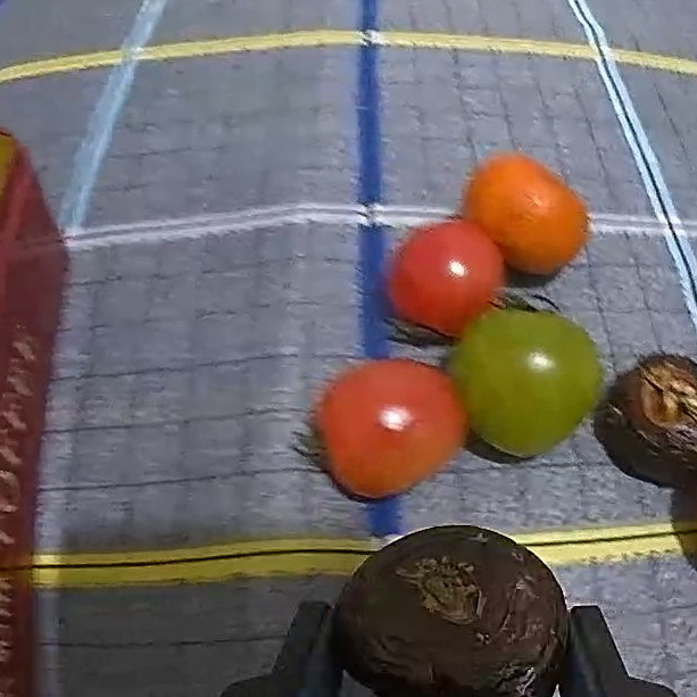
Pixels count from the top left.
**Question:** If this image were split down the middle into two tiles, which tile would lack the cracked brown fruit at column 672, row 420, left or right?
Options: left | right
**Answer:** left

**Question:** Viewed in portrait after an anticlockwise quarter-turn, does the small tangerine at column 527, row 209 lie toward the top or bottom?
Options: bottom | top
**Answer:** top

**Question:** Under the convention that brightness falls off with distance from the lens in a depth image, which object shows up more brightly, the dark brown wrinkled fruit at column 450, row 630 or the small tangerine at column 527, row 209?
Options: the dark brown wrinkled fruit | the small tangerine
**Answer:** the dark brown wrinkled fruit

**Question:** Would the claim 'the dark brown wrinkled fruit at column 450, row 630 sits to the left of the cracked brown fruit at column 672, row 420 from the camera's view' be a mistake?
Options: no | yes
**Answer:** no

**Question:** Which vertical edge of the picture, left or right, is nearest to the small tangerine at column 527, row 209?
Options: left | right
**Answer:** right

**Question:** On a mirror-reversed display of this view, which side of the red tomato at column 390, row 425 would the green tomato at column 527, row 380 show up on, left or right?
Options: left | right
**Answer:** left

